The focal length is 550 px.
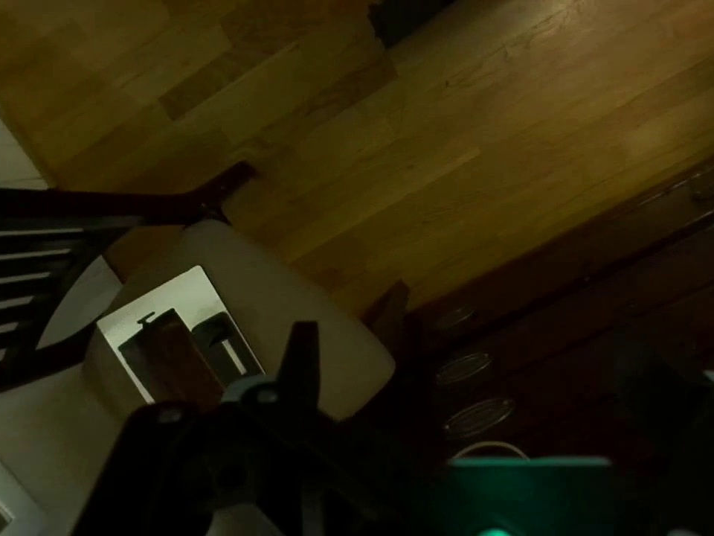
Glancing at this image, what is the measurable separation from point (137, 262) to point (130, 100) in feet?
1.189

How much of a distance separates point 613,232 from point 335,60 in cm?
65.2

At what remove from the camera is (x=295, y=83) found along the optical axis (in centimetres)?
116.2

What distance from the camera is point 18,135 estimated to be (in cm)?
126.1

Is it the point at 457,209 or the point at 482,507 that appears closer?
the point at 482,507

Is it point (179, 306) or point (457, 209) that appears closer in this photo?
point (179, 306)

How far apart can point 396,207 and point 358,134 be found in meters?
0.180

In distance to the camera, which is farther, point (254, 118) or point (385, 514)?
point (254, 118)

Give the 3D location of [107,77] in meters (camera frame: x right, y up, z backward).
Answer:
(-0.543, 0.416, -1.204)

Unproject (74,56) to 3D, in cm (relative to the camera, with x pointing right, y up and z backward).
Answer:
(-61.3, 45.7, -119.9)

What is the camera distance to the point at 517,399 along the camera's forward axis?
692mm

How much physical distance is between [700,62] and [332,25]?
75.1 centimetres

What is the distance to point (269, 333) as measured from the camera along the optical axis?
814 mm

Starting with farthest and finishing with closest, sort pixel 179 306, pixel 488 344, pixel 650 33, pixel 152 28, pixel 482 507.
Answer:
pixel 152 28 → pixel 650 33 → pixel 488 344 → pixel 179 306 → pixel 482 507

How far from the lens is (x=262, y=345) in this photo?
0.820 m

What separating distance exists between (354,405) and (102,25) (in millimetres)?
962

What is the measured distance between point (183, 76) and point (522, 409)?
97.1 cm

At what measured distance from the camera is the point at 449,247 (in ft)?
4.068

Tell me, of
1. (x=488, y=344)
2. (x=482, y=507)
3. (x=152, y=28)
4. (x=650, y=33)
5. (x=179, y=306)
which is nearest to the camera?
(x=482, y=507)

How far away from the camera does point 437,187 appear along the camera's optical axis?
1202 millimetres

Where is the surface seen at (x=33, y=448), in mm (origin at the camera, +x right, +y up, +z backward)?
(-515, -287, -878)

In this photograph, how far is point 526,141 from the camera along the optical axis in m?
1.159

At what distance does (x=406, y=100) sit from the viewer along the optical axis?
3.784ft
